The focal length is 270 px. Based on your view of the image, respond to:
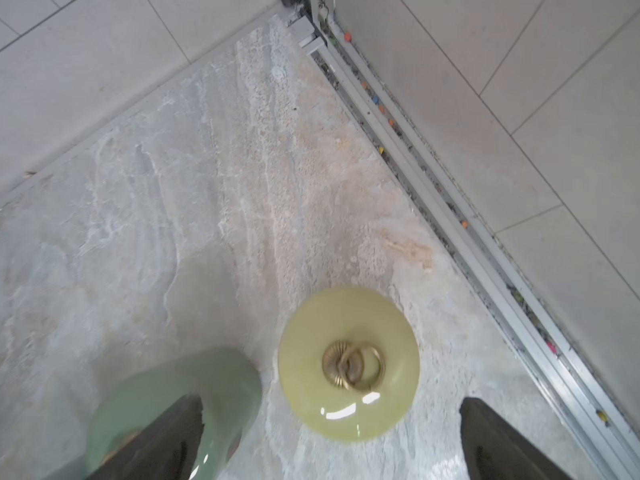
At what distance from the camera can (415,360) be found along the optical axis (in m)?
0.146

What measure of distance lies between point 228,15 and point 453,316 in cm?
35.8

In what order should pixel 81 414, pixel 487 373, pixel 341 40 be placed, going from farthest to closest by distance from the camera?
1. pixel 341 40
2. pixel 81 414
3. pixel 487 373

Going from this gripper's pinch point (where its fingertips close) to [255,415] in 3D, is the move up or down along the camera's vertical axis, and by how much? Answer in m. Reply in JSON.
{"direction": "down", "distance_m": 0.087}

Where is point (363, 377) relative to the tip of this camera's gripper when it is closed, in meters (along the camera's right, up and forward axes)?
(0.019, -0.014, 0.047)

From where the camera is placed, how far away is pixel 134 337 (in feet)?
0.845

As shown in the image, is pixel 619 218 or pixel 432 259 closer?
pixel 619 218

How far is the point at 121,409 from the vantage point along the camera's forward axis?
0.155 meters

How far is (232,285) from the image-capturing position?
25.4 cm

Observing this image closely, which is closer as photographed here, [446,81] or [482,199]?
[446,81]

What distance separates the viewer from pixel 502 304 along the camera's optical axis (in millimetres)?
239

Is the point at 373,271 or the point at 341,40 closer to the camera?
the point at 373,271

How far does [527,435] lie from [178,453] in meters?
0.262

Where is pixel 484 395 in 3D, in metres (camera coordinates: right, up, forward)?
(0.138, -0.122, 0.215)

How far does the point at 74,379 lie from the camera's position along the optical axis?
0.258 metres

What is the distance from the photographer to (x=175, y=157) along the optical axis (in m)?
0.286

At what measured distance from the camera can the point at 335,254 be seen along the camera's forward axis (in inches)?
9.77

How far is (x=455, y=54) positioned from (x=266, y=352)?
0.904 ft

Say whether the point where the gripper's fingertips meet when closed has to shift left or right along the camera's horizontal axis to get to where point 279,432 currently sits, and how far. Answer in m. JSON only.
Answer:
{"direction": "left", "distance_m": 0.040}

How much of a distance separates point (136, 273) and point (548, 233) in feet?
1.221

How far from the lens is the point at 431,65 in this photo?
0.233 meters

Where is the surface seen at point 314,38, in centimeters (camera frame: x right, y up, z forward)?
(-0.5, 20.2, 29.9)

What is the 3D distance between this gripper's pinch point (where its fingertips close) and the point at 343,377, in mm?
49

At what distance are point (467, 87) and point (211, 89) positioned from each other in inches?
9.81

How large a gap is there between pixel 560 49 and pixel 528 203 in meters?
0.108

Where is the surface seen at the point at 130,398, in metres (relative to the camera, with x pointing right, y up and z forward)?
(-0.110, -0.086, 0.157)

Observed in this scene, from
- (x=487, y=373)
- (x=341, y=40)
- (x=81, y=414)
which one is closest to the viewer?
(x=487, y=373)
